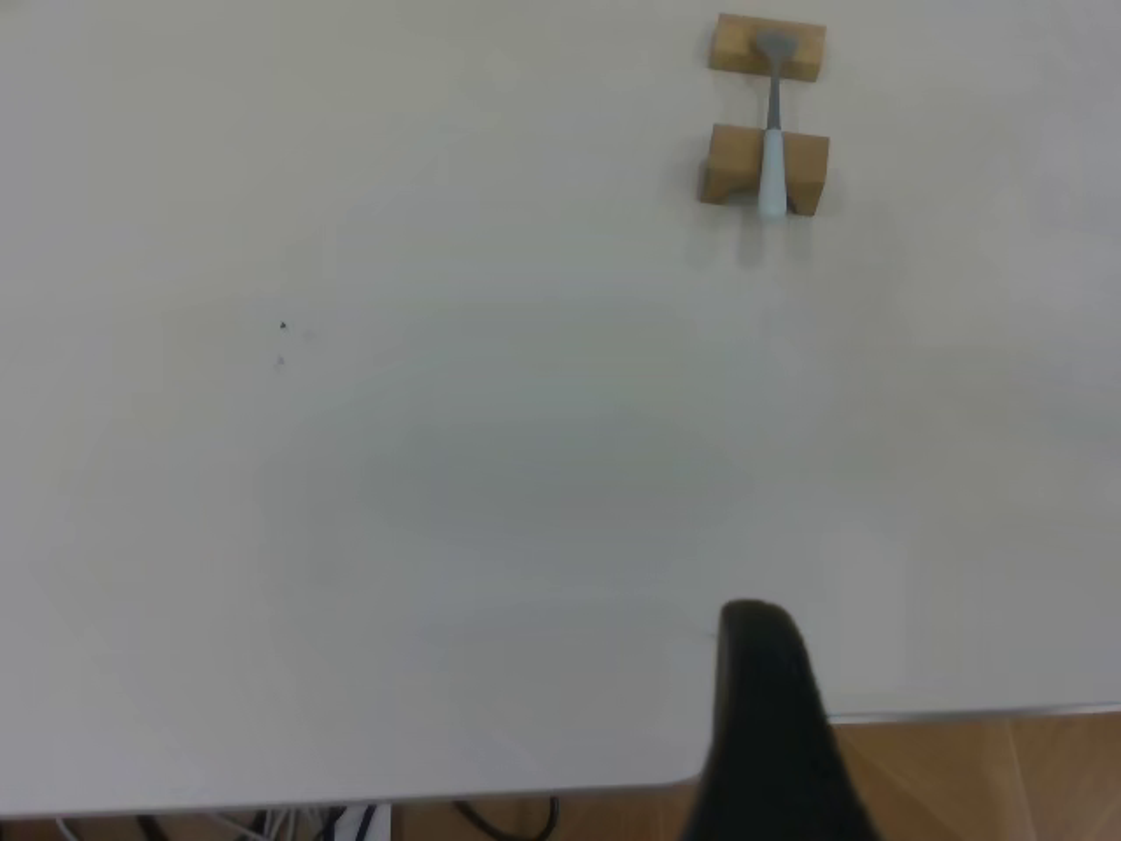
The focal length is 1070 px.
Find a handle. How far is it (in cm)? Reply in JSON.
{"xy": [773, 179], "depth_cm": 54.0}
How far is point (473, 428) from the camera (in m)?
0.514
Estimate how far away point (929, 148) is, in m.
0.581
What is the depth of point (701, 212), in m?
0.566
